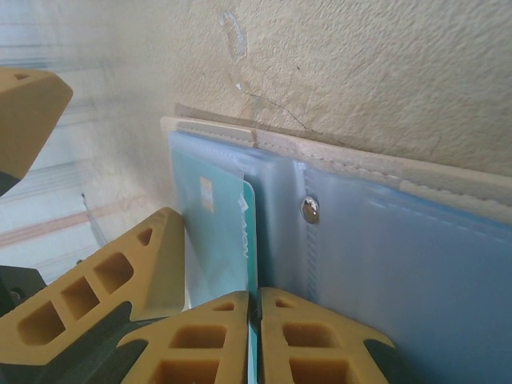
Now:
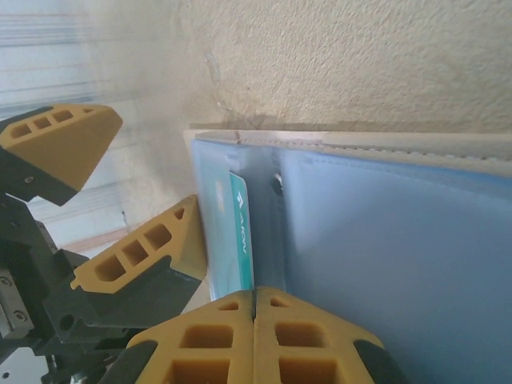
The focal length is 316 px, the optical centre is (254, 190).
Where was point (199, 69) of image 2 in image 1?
[209, 35]
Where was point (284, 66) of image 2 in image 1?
[381, 38]
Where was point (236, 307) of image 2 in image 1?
on the gripper
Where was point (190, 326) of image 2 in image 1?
on the gripper
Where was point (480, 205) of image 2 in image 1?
out of view
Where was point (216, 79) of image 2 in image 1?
[238, 51]
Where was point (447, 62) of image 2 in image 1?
out of view
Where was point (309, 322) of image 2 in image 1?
on the gripper
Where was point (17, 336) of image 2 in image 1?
out of view
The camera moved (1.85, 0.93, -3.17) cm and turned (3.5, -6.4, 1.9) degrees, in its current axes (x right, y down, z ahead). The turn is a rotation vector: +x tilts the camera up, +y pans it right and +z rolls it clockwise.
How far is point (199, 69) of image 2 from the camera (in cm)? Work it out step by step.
In image 1: (209, 35)
Lens distortion: small
Corrected for the turn = (209, 35) rotated by (-3.5, 6.4, -1.9) degrees = (241, 61)
Shift in x = 241 − 199 = 42 px
Pixels from centre = 241 − 254 = -13 px
Depth = (focal length × move right − pixels from centre × move ahead) ÷ shift = (316 × 1.85 − (-13) × (-3.17)) ÷ 42 = (584.6 − 41.21) ÷ 42 = 543.39 ÷ 42 = 12.9 cm
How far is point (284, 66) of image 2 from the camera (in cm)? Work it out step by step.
In image 1: (381, 38)
Lens distortion: small
Corrected for the turn = (381, 38) rotated by (-3.5, 6.4, -1.9) degrees = (415, 49)
Shift in x = 415 − 284 = 131 px
Pixels from centre = 415 − 254 = 161 px
Depth = (focal length × move right − pixels from centre × move ahead) ÷ shift = (316 × 1.85 − 161 × (-3.17)) ÷ 131 = (584.6 − (-510.37)) ÷ 131 = 1094.97 ÷ 131 = 8.4 cm
